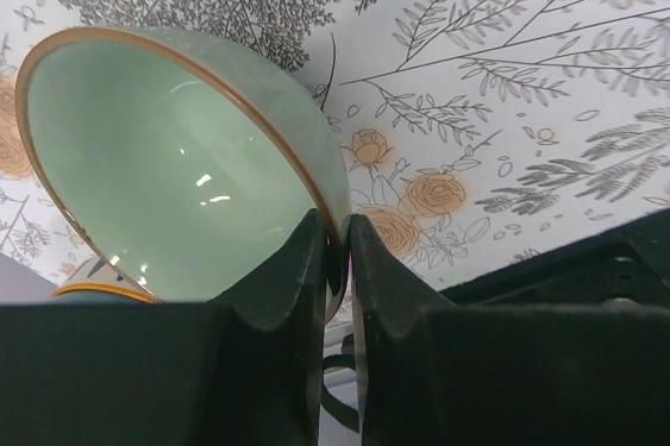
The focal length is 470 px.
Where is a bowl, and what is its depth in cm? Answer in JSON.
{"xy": [183, 155], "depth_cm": 19.2}
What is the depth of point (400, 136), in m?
0.201
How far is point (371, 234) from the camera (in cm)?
12.0
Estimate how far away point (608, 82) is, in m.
0.168
